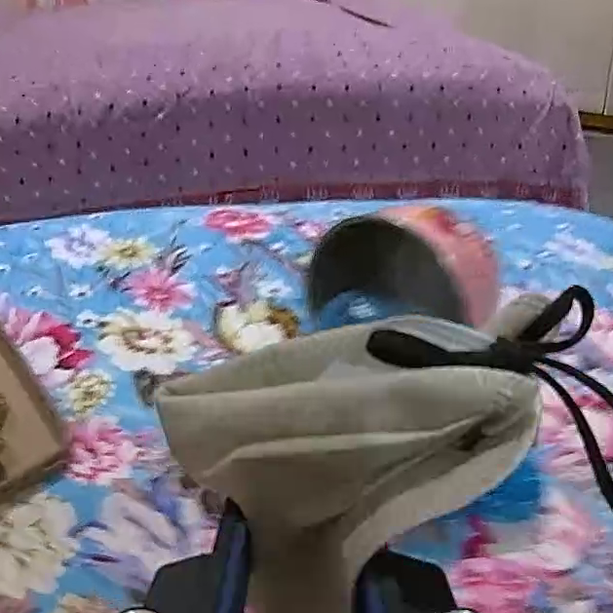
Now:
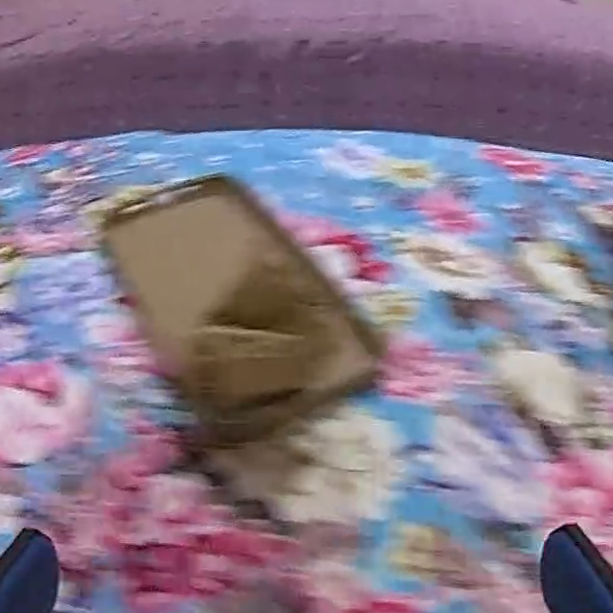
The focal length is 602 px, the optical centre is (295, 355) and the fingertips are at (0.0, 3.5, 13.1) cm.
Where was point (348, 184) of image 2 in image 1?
[70, 273]
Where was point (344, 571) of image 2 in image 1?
out of view
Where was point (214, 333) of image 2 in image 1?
out of view
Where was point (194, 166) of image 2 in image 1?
out of view
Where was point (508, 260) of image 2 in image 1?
[205, 329]
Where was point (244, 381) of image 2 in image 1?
out of view
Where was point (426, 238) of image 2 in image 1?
[128, 319]
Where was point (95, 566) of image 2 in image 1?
out of view
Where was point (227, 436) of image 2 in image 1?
out of view
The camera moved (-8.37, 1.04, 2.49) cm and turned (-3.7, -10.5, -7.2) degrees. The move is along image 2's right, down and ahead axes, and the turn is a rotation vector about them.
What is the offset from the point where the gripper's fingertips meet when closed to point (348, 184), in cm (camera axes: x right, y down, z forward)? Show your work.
In image 1: (70, 273)
Lens distortion: too large to triangulate
Estimated depth ≈ 29.7 cm
Right of the camera ≈ 2.7 cm
Down from the camera ≈ -8.7 cm
From the fingertips = (right, down, depth) - fingertips = (2.7, -8.7, 29.7) - (0.0, 3.5, 13.1) = (2.7, -12.2, 16.6) cm
Between the fingers? no
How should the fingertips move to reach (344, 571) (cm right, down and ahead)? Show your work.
In image 1: out of view, so can't triangulate
Estimated depth ≈ 16.1 cm
Right of the camera ≈ 1.4 cm
Down from the camera ≈ 6.1 cm
From the fingertips = (right, down, depth) - fingertips = (1.4, 6.1, 16.1) - (0.0, 3.5, 13.1) = (1.4, 2.6, 3.0) cm
Between the fingers? no
